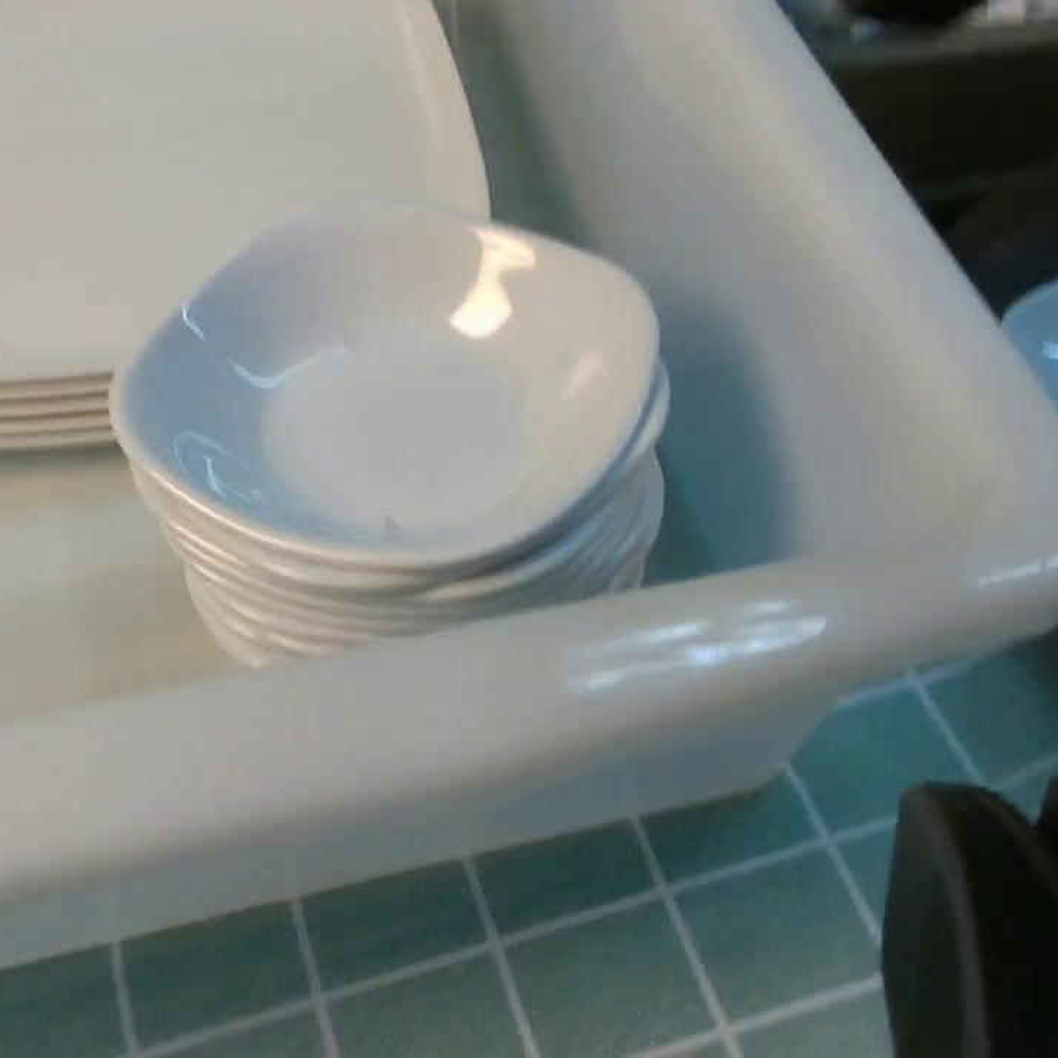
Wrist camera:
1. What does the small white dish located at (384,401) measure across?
Approx. 12.1 centimetres.
